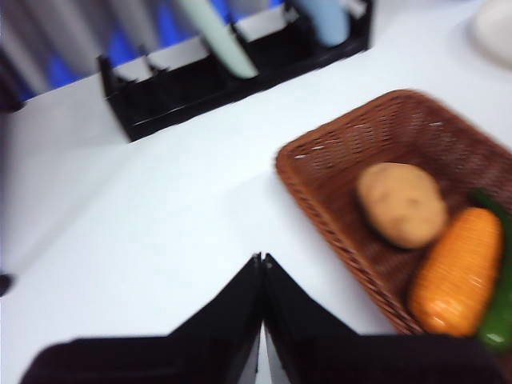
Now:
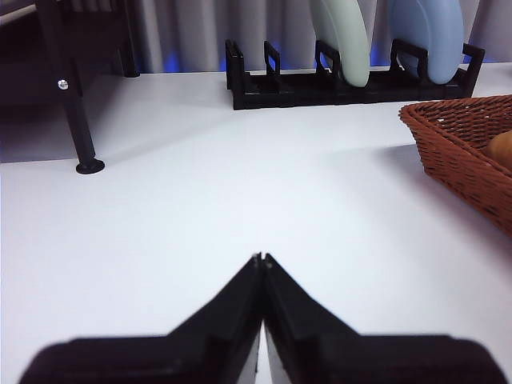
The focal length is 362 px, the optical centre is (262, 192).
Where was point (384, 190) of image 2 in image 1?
[275, 235]
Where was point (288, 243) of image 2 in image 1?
hidden
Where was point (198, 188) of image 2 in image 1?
[106, 281]
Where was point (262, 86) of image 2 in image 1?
[151, 101]
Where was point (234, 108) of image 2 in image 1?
[129, 139]
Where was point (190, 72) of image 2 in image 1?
[79, 79]
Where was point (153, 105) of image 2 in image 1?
[45, 156]
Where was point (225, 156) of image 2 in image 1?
[126, 224]
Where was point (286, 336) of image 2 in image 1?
on the gripper
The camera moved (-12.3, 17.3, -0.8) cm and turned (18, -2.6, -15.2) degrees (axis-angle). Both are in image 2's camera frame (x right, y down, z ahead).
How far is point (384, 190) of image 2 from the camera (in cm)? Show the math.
In image 1: (275, 235)
Lens distortion: small
With the camera's turn undone = (275, 235) rotated by (-18, 2.6, 15.2) degrees = (264, 362)
Disparity in y = 362 - 190 = 172 px
Pixels from centre = 362 - 192 = 170 px
Depth = (focal length * move down - pixels from centre * move ahead) / disparity = (362 * 17.3 - 170 * (-0.8)) / 172 = (6262.6 - (-136)) / 172 = 6398.6 / 172 = 37.2 cm
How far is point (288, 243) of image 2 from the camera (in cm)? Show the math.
In image 1: hidden, so can't triangulate
Depth by eye ~ 30.2 cm
